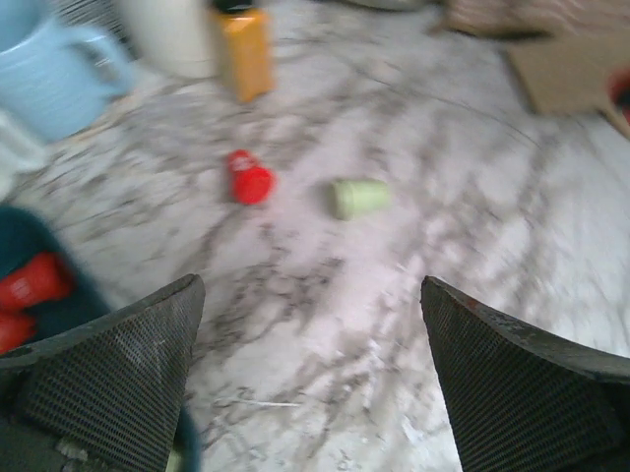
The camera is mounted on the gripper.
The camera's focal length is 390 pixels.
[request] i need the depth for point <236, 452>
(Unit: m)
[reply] Along the camera's viewing axis, point <236, 452> is 0.250 metres out.
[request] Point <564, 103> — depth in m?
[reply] As far as I can tell, point <564, 103> is 0.379 metres from the camera.
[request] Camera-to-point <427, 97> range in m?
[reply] Point <427, 97> is at a depth of 0.398 metres.
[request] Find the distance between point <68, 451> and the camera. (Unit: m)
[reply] Point <68, 451> has a depth from the camera of 0.074 metres.
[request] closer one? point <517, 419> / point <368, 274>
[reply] Out of point <517, 419> and point <368, 274>, closest to the camera is point <517, 419>.
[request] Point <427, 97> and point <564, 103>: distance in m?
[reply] Between point <427, 97> and point <564, 103>, the distance is 0.133 metres.
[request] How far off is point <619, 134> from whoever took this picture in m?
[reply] The depth of point <619, 134> is 0.382 metres.
